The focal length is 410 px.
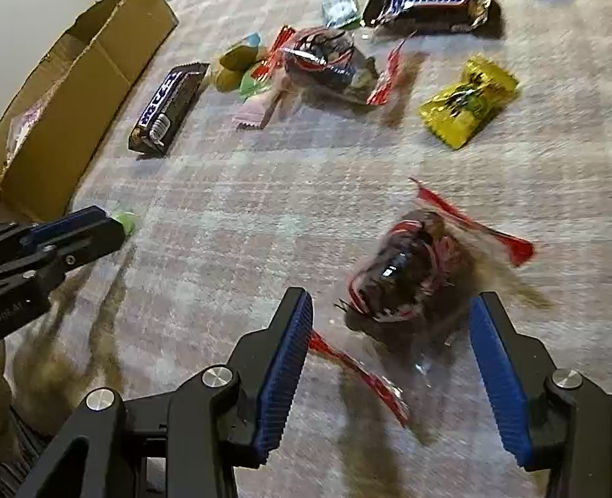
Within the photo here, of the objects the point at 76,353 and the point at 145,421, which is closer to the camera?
the point at 145,421

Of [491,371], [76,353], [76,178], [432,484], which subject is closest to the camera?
[491,371]

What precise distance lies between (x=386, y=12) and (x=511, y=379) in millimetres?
221

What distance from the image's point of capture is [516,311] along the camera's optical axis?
12.7cm

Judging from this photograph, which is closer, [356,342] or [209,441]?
[209,441]

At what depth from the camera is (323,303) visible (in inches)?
6.37

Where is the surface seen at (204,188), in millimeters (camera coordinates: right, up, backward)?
(-58, 32, -222)

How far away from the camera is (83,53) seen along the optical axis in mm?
269

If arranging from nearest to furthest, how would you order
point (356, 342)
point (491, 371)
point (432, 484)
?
point (491, 371)
point (432, 484)
point (356, 342)

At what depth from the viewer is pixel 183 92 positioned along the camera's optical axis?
10.29 inches

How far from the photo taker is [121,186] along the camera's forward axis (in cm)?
25.9

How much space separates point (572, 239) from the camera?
0.126 meters

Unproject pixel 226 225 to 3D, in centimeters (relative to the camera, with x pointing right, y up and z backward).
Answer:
(-4.0, 1.1, -20.2)

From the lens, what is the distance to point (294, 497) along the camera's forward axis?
133mm

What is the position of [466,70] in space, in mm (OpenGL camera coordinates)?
(75, 85, -170)

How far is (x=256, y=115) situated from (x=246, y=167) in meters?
0.035

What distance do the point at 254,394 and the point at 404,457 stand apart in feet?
0.246

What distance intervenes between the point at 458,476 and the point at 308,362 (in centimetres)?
7.0

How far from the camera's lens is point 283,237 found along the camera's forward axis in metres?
0.184

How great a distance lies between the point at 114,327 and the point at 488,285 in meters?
0.191

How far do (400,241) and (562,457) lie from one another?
2.99 inches

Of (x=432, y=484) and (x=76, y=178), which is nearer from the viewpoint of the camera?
(x=432, y=484)

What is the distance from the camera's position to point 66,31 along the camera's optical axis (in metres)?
0.390
